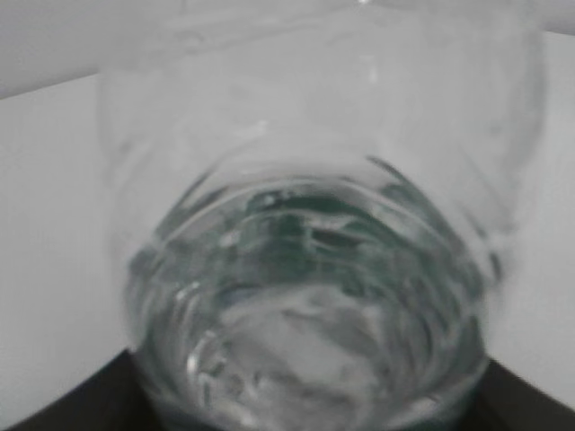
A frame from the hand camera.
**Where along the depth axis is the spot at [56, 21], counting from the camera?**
Roughly 35.8 centimeters.

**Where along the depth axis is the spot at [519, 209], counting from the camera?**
Roughly 25.6 centimeters.

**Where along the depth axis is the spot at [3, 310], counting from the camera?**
Roughly 17.7 centimeters.

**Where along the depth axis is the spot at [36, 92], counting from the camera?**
Roughly 35.1 centimeters.

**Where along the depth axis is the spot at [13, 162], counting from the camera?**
Roughly 26.7 centimeters.

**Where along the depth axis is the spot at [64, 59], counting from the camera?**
Roughly 37.7 centimeters.

